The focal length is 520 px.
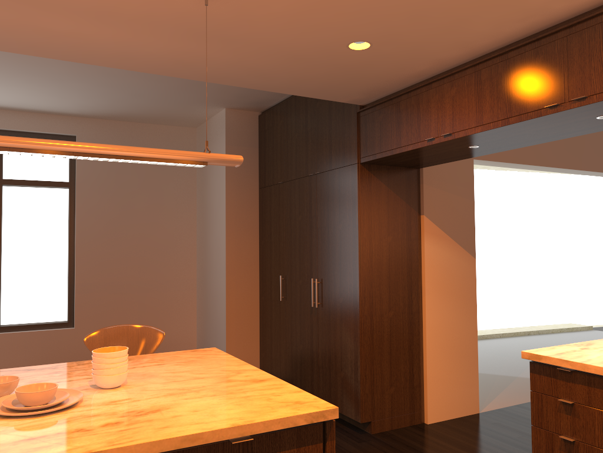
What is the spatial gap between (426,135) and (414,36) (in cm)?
82

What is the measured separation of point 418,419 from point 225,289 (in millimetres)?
2398

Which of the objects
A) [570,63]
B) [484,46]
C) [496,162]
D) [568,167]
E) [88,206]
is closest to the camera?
[570,63]

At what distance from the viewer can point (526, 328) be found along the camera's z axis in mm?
8961

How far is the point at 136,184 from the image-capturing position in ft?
20.6

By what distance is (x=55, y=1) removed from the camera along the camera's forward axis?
237 cm

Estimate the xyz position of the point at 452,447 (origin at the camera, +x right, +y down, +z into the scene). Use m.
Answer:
(1.11, 1.62, 3.83)

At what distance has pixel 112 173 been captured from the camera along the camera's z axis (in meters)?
6.15

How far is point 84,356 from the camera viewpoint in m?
5.93

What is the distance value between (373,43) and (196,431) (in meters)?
2.21

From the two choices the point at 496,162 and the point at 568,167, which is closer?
the point at 496,162

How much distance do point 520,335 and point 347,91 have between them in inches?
253

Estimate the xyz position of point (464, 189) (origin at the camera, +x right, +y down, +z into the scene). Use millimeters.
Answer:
(1452, -332, 4642)

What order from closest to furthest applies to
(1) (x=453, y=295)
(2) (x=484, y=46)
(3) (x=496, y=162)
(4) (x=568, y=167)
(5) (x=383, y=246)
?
1. (2) (x=484, y=46)
2. (5) (x=383, y=246)
3. (1) (x=453, y=295)
4. (3) (x=496, y=162)
5. (4) (x=568, y=167)

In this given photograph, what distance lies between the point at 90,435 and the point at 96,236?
4.85 meters

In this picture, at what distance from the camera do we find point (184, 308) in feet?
21.2

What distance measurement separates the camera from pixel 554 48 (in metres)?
2.65

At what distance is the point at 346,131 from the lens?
429 cm

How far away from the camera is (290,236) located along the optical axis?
5143mm

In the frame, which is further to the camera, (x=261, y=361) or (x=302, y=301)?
(x=261, y=361)

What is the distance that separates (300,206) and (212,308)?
182 centimetres

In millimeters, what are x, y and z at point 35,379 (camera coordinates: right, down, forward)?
(-1133, 651, 2225)
